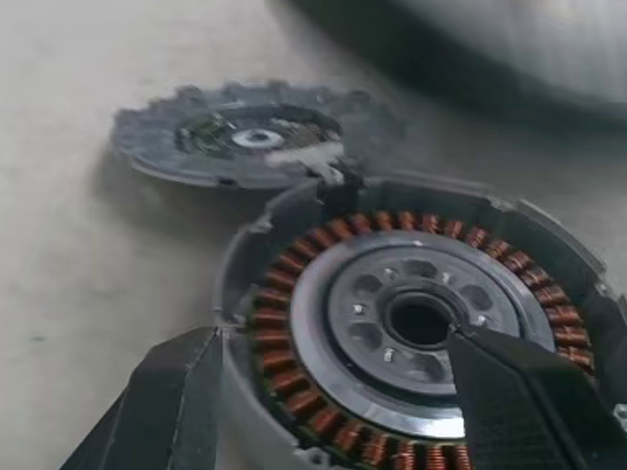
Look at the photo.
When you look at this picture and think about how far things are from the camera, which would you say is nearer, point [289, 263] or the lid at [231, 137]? Point [289, 263], it seems.
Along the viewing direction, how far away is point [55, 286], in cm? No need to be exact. 17 centimeters.
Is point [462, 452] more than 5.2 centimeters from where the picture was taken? Yes
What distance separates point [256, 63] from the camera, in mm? It's 243 millimeters away.
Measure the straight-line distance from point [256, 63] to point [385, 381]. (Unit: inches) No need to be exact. It comes to 6 inches.
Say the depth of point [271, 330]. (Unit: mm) It's 133 millimeters away.
